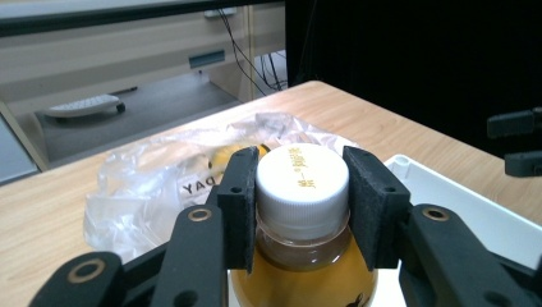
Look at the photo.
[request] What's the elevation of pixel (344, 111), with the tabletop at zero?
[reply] about 0 cm
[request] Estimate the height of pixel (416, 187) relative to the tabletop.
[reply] about 5 cm
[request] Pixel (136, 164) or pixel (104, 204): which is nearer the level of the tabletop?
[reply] pixel (136, 164)
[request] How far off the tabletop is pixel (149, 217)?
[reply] about 7 cm
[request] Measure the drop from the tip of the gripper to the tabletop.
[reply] about 20 cm
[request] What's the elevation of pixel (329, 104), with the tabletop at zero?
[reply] about 0 cm
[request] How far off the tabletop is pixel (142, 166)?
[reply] about 6 cm
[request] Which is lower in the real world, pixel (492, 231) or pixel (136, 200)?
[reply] pixel (492, 231)
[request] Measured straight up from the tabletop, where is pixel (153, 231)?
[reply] about 7 cm
